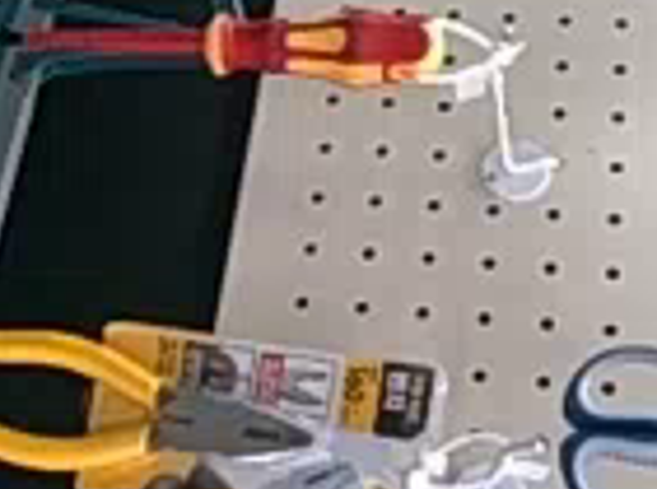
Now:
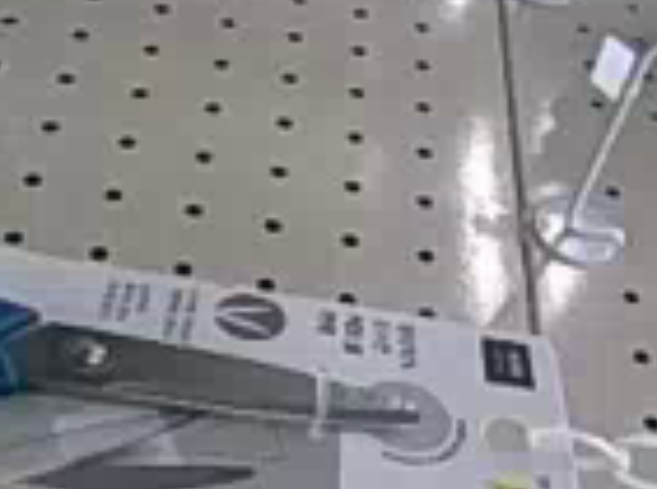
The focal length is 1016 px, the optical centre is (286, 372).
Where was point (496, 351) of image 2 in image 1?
out of view
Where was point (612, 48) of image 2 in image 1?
out of view
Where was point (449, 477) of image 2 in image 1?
out of view
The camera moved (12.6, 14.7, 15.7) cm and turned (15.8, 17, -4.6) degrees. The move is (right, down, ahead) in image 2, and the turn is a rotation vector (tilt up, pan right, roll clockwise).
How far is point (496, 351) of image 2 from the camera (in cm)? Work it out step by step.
In image 1: out of view, so can't triangulate
Depth: about 24.4 cm
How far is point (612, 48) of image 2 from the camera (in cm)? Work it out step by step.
In image 1: out of view, so can't triangulate
Depth: about 33.9 cm
